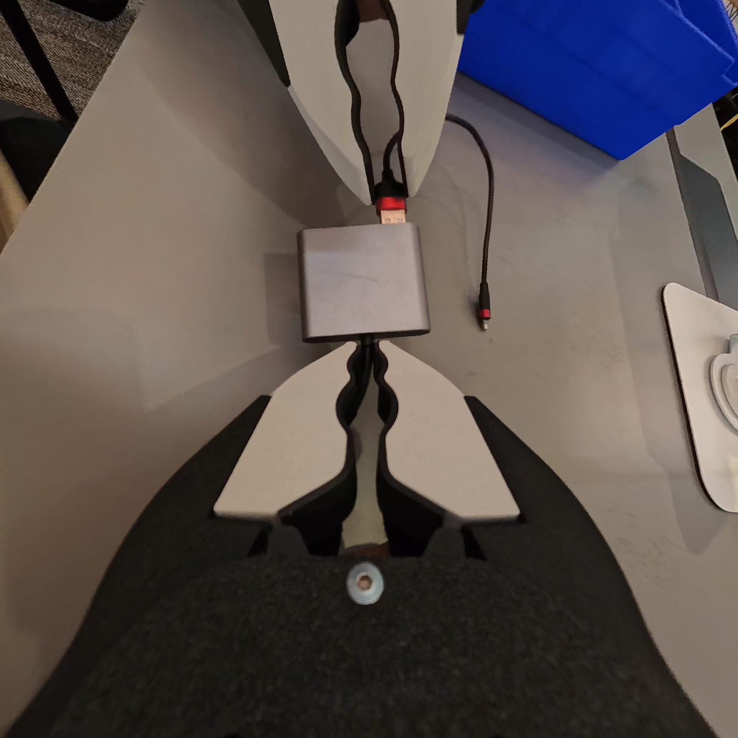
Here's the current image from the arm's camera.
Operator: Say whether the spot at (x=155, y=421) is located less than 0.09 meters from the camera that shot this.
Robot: No.
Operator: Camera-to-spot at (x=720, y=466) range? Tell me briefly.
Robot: Looks like 0.279 meters.
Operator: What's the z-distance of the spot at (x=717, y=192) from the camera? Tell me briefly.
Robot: The depth is 0.458 meters.
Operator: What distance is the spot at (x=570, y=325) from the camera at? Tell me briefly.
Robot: Close to 0.262 meters.
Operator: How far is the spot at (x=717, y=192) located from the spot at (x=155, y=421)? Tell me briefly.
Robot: It comes to 0.747 meters.
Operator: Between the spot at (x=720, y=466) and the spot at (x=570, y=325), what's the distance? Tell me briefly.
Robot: My estimate is 0.193 meters.
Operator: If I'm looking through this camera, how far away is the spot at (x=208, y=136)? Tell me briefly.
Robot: It's 0.186 meters away.
